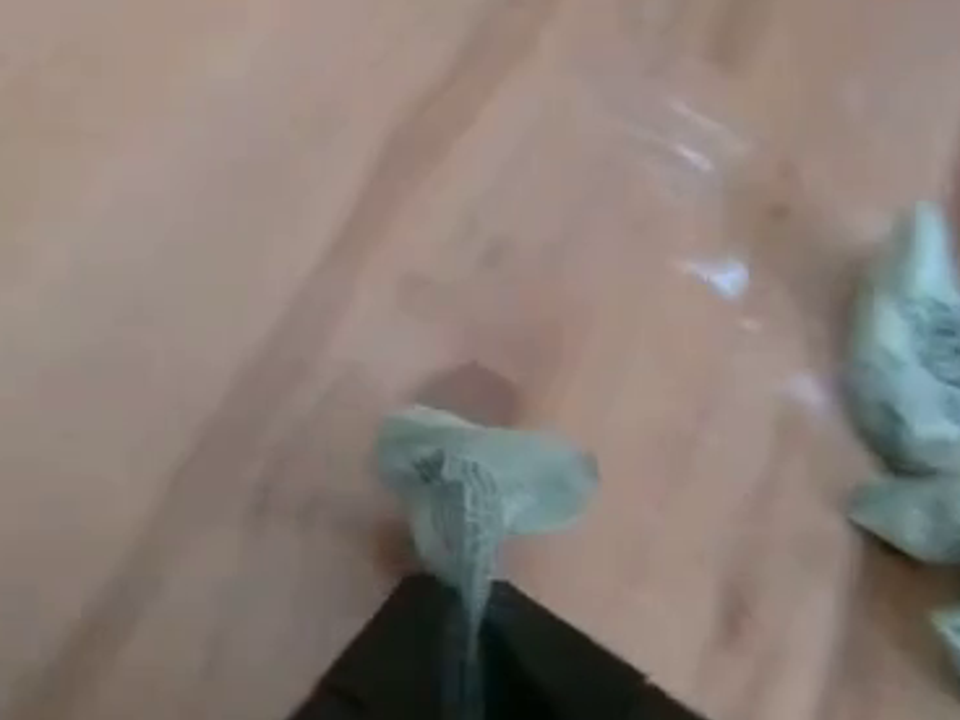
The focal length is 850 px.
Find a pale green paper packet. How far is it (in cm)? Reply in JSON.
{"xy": [922, 387], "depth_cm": 14.0}
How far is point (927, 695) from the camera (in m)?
0.13
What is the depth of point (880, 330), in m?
0.14
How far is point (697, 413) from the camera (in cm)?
13.7
